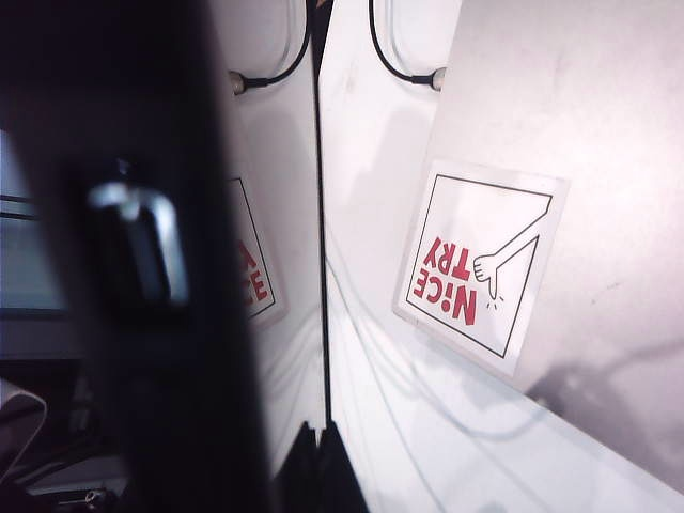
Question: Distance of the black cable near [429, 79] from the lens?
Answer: 299 mm.

